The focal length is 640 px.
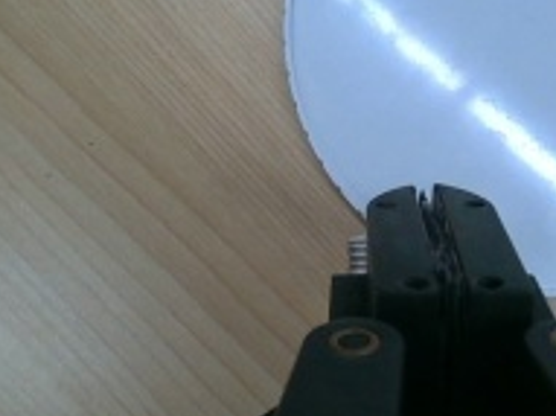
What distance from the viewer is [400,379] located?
6.5 cm

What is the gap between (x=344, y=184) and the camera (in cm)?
19.6

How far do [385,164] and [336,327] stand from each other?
0.125m

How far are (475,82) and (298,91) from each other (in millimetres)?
56

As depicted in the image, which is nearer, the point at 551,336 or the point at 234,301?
the point at 551,336

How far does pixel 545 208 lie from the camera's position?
18.4cm

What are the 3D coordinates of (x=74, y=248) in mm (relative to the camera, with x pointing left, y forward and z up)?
(69, 232, -14)

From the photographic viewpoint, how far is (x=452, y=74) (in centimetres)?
19.3

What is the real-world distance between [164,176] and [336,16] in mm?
79

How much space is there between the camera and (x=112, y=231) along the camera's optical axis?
0.750 feet

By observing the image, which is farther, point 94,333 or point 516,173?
point 94,333

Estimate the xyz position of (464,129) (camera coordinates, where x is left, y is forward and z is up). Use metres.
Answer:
(-0.058, 0.191, 0.025)

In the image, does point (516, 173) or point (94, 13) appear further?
point (94, 13)

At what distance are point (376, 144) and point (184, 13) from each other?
0.083 meters

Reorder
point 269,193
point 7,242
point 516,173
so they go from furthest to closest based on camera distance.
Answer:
1. point 7,242
2. point 269,193
3. point 516,173

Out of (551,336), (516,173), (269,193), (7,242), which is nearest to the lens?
(551,336)

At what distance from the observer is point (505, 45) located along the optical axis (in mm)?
190

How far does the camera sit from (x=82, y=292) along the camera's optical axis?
231mm

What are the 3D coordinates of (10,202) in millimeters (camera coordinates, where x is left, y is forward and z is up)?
(92, 237, 2)

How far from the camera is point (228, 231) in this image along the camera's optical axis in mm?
219

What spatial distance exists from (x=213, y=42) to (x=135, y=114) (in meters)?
0.037

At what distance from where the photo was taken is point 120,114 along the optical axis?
229mm

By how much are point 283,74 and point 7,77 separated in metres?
0.099
